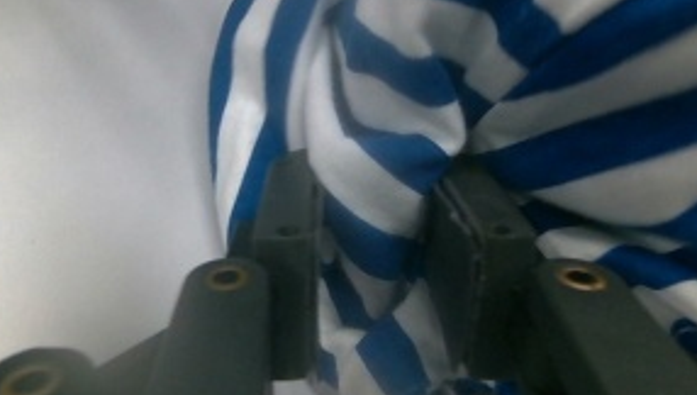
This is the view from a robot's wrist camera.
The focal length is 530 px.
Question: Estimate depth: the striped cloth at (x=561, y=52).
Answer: Roughly 7 cm from the viewpoint.

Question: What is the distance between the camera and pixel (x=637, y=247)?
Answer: Roughly 9 cm from the viewpoint.

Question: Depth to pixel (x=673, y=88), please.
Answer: Maybe 7 cm.

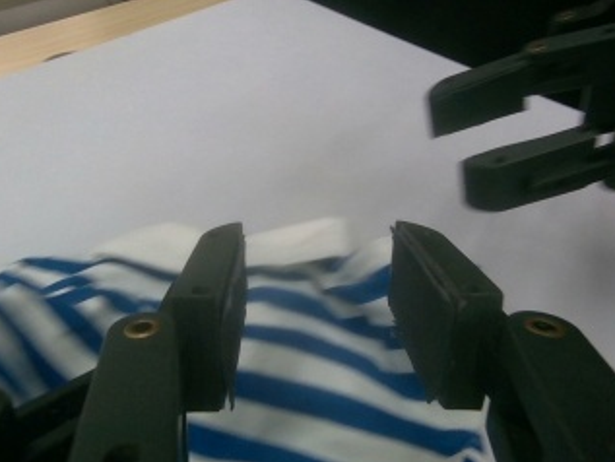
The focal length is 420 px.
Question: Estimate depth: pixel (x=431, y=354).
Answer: Roughly 8 cm from the viewpoint.

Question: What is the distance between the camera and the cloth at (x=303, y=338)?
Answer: Roughly 19 cm from the viewpoint.

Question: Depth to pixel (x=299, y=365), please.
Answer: Maybe 18 cm.

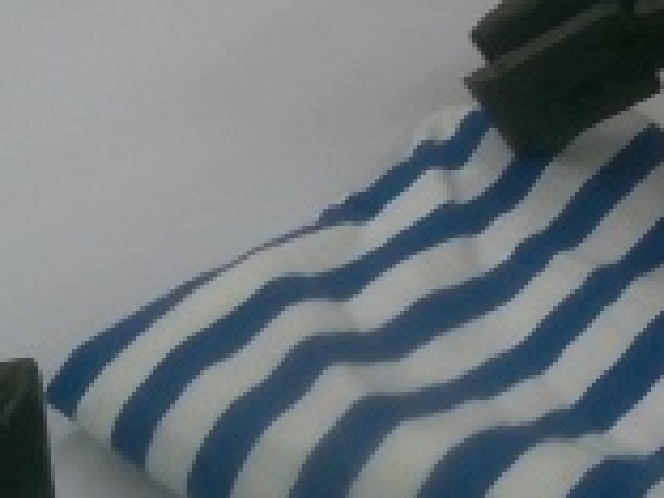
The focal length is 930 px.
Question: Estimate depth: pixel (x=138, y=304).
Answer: Roughly 21 cm from the viewpoint.

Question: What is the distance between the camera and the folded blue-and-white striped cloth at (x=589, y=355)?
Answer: Roughly 20 cm from the viewpoint.

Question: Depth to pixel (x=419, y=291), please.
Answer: Maybe 20 cm.

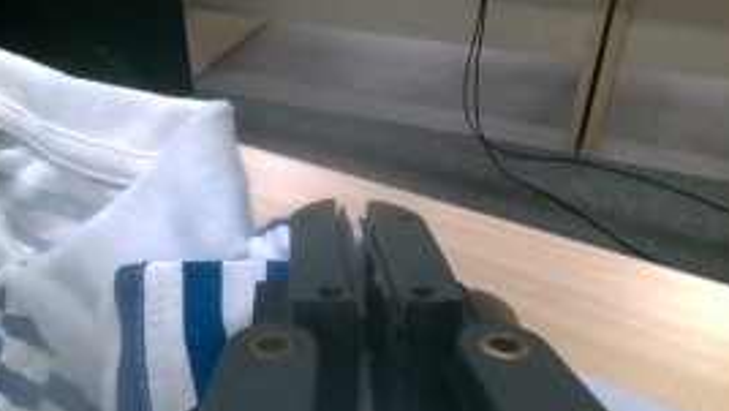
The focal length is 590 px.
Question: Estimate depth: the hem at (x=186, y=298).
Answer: Roughly 9 cm from the viewpoint.

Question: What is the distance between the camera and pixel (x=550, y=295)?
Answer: Roughly 33 cm from the viewpoint.

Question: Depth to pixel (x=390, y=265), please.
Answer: Maybe 9 cm.

